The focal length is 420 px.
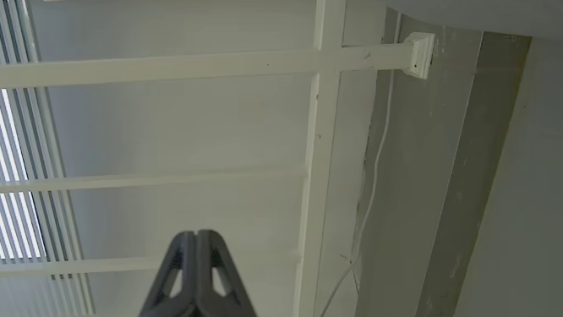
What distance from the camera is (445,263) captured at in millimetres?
760

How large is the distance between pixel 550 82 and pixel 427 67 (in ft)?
0.50

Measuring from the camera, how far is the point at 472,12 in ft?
0.94

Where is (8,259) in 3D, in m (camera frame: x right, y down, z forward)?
(-0.655, 0.241, 0.869)

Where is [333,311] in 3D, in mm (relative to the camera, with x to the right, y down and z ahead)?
(138, 406, 1113)

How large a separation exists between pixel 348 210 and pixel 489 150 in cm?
34.6

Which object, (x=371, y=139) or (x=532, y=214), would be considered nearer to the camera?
(x=532, y=214)

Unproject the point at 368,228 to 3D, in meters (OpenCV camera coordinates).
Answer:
(0.168, 0.140, 0.860)

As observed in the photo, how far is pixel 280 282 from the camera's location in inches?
39.08

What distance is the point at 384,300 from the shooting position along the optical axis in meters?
0.86

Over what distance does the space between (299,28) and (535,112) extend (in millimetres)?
389

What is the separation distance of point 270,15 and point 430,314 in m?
0.61

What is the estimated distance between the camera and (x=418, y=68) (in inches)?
27.53

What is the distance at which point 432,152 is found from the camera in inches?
29.19

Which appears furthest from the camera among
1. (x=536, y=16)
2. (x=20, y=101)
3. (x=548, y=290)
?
(x=20, y=101)

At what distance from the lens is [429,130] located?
72.4cm

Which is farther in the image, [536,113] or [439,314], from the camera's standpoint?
[439,314]

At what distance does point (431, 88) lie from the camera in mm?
694

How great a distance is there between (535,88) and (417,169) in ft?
0.67

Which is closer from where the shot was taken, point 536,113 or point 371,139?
point 536,113

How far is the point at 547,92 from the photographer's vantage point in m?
0.58

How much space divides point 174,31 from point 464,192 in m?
0.56

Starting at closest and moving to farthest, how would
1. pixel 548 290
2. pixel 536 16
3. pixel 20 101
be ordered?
pixel 536 16
pixel 548 290
pixel 20 101
